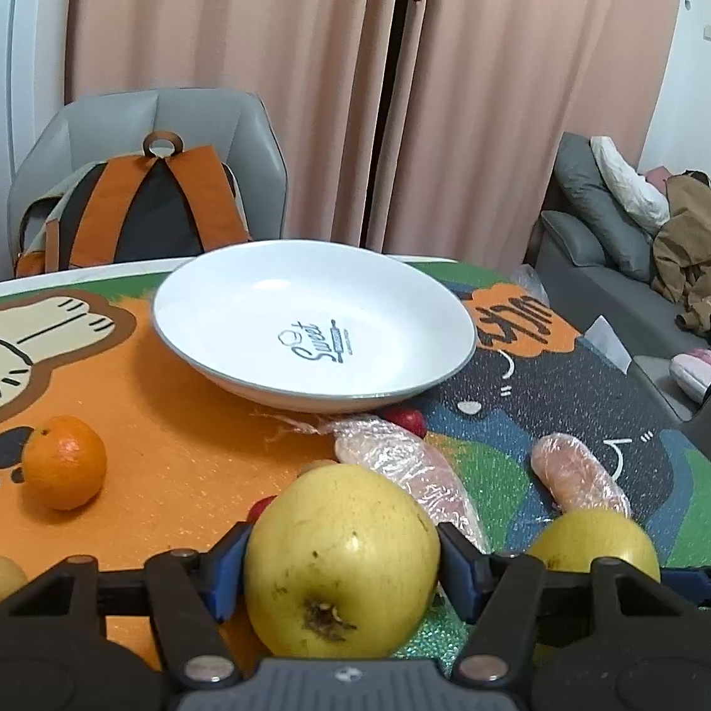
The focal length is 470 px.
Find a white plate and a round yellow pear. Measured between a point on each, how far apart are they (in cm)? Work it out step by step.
White plate: pixel (290, 325), depth ≈ 32.1 cm
Round yellow pear: pixel (342, 552), depth ≈ 11.0 cm
Gap in the image plane ≈ 10.5 cm
Depth gap = 32.1 - 11.0 = 21.1 cm
Total distance = √(gap in the image plane² + depth gap²) = √(10.5² + 21.1²) = 23.6 cm
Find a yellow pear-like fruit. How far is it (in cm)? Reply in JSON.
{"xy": [580, 535], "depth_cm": 14.8}
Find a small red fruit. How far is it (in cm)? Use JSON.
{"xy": [402, 416], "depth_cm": 24.0}
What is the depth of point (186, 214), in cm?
58.3
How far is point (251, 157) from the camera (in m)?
0.641
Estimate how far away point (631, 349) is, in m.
1.440
